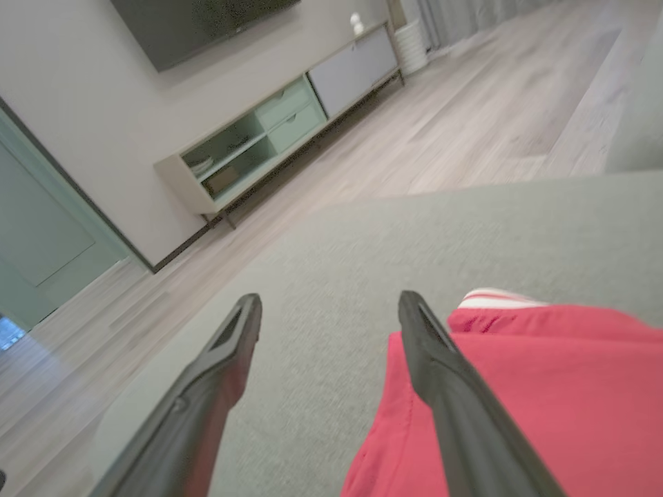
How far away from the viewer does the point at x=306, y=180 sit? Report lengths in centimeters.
I'd say 206cm.
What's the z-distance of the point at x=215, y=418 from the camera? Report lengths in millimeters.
About 68mm from the camera.
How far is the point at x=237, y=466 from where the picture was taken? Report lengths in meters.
That's 0.23m.
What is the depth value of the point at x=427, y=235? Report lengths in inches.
13in or so.
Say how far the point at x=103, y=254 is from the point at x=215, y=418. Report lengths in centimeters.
About 285cm.
